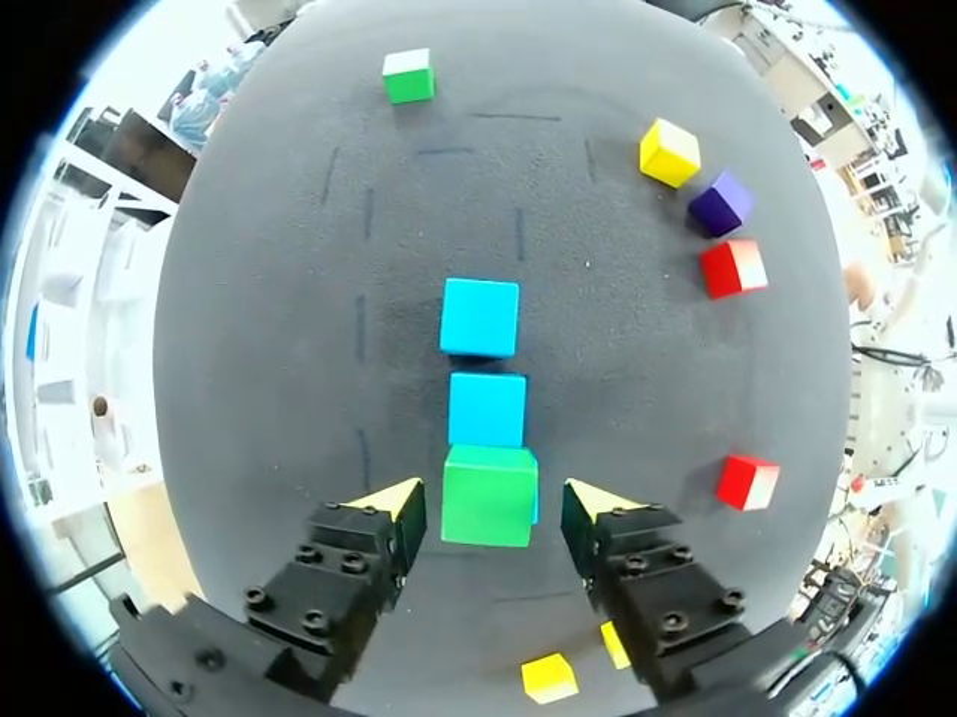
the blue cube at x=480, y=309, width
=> Looks like 3.0 cm.
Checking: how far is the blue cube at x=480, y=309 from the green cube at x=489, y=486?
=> Straight line: 6.8 cm.
